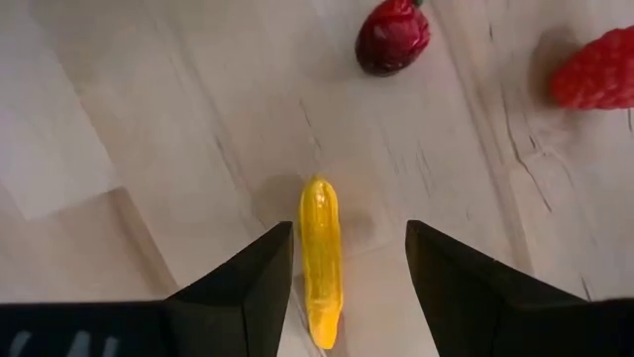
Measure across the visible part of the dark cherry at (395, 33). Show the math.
True size ~ 2.2 cm
Endpoints: (356, 56), (424, 17)
Size in pixels = sqrt((424 - 356)**2 + (56 - 17)**2) = 78 px
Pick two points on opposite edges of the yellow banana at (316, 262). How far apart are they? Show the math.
True size ~ 1.4 cm
Endpoints: (302, 264), (341, 261)
Size in pixels = sqrt((341 - 302)**2 + (264 - 261)**2) = 39 px
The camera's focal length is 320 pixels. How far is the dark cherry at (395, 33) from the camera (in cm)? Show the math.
Depth = focal length * true size / size in pixels = 320 * 2.2 / 78 = 9.0 cm
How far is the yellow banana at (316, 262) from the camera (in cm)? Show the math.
Depth = focal length * true size / size in pixels = 320 * 1.4 / 39 = 11.5 cm
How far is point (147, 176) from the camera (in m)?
0.118
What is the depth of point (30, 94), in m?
0.113
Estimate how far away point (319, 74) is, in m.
0.108
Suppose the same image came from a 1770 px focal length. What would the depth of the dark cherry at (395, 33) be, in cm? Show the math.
Depth = focal length * true size / size in pixels = 1770 * 2.2 / 78 = 49.9 cm
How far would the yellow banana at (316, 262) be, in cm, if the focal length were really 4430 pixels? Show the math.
Depth = focal length * true size / size in pixels = 4430 * 1.4 / 39 = 159.0 cm
